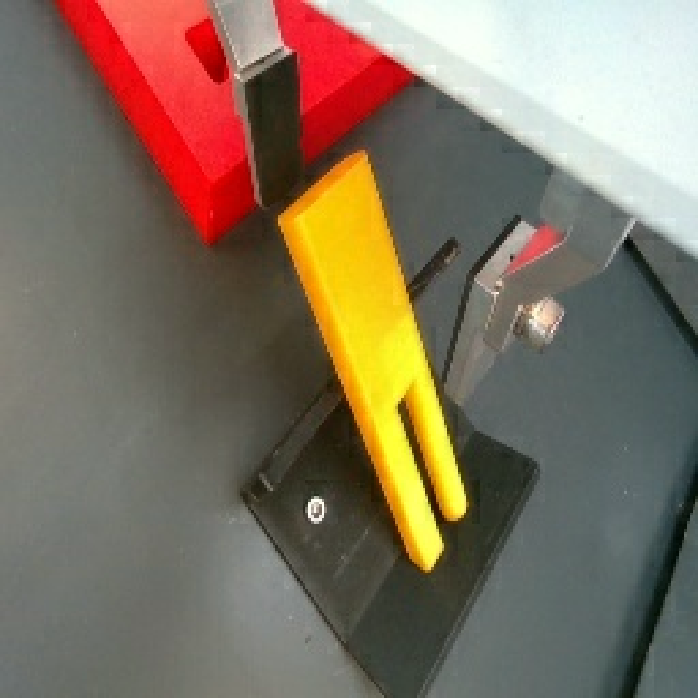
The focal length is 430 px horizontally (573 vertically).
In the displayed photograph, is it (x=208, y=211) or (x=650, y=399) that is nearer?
(x=208, y=211)

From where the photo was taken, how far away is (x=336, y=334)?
0.524 feet

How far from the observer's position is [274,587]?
209 mm

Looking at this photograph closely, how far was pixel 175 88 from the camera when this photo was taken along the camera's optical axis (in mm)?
196

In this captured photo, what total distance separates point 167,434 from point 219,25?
5.55 inches

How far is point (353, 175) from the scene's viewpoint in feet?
0.500

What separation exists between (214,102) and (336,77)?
67 mm

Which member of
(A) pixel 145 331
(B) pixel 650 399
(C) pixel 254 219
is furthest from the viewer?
(B) pixel 650 399

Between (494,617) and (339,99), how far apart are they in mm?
239

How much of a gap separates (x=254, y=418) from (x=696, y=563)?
29.6cm

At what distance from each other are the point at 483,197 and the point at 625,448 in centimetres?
17.0

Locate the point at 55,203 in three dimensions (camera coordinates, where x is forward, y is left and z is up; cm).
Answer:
(21.6, 14.6, 5.6)

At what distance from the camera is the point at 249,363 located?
0.230m

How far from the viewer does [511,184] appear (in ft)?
1.066

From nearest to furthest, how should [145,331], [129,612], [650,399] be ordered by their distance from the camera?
[129,612] → [145,331] → [650,399]

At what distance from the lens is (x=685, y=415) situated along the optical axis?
1.084 feet

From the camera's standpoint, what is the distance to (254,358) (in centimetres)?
23.2

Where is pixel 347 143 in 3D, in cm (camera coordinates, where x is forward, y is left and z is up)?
(28.3, -0.5, 10.3)

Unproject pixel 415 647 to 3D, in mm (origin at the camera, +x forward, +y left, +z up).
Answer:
(195, -35, -104)

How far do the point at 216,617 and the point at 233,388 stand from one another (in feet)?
0.273

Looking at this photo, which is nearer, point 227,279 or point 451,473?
point 451,473

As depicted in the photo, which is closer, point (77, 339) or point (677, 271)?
point (77, 339)

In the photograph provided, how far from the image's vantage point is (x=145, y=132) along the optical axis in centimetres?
22.6
